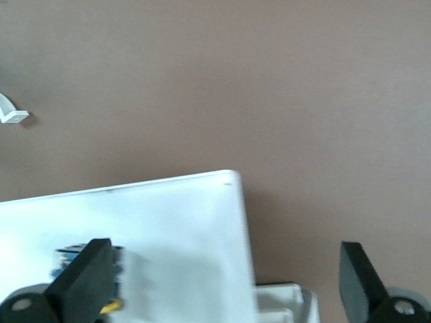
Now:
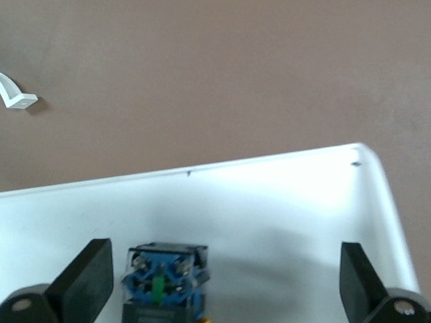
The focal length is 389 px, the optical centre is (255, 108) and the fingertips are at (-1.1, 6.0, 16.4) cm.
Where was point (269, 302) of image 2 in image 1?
[175, 290]
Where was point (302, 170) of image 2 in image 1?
[188, 190]
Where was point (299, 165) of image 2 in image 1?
[186, 187]
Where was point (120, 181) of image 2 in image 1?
[61, 197]
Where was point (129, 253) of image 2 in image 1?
[57, 253]
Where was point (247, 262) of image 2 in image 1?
[153, 259]
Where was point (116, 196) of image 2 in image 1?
[59, 210]
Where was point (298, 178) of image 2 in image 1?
[186, 196]
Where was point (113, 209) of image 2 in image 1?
[57, 219]
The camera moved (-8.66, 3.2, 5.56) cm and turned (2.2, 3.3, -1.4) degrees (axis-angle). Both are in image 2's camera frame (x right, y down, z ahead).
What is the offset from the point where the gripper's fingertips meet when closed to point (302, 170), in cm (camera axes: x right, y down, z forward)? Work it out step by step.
Match in image 1: (188, 190)
Lens distortion: small
Without the rotation = (188, 190) rotated by (-2.2, -3.3, 1.4) degrees = (162, 205)
Disparity in x = 162 - 302 = -140 px
Pixels from centre = 162 - 255 = -93 px
Depth = (focal length · move right - pixels from centre · move ahead) / disparity = (389 · (-8.66) - (-93) · 5.56) / (-140) = (-3368.74 - (-517.08)) / (-140) = -2851.66 / (-140) = 20.4 cm
Right of the camera = (x - centre x) · depth / focal length = (302 - 255) · 20.4 / 389 = 2.5 cm
Down from the camera = (y - centre y) · depth / focal length = (170 - 108) · 20.4 / 389 = 3.3 cm
From the fingertips = (right, down, depth) - fingertips = (2.5, 3.3, 20.4) - (-1.1, 6.0, 16.4) = (3.6, -2.7, 4.0) cm
Would the fingertips close on that exact spot? no
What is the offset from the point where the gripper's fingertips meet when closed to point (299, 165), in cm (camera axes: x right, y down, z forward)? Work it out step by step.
Match in image 1: (186, 187)
Lens distortion: small
Without the rotation = (186, 187) rotated by (-2.2, -3.3, 1.4) degrees = (160, 202)
Disparity in x = 160 - 299 = -139 px
Pixels from centre = 160 - 255 = -95 px
Depth = (focal length · move right - pixels from centre · move ahead) / disparity = (389 · (-8.66) - (-95) · 5.56) / (-139) = (-3368.74 - (-528.2)) / (-139) = -2840.54 / (-139) = 20.4 cm
Right of the camera = (x - centre x) · depth / focal length = (299 - 255) · 20.4 / 389 = 2.3 cm
Down from the camera = (y - centre y) · depth / focal length = (165 - 108) · 20.4 / 389 = 3.0 cm
From the fingertips = (right, down, depth) - fingertips = (2.3, 3.0, 20.4) - (-1.1, 6.0, 16.4) = (3.4, -3.0, 4.0) cm
Would the fingertips close on that exact spot? no
